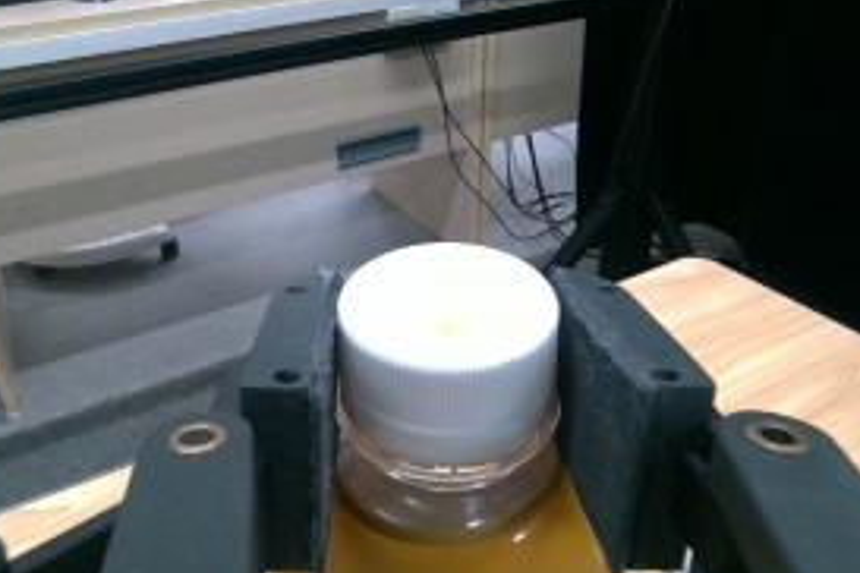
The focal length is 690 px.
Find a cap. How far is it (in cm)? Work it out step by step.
Pixel: (448, 306)
Opposite edges: (341, 354), (556, 354)
Apparent span = 556 - 341 = 215 px
Actual span ≈ 2.7 cm
Distance from the camera = focal length × actual span / apparent span = 690 × 2.7 / 215 = 8.7 cm
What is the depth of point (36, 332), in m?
1.654
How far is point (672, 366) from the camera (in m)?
0.074
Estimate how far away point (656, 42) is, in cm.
130.5
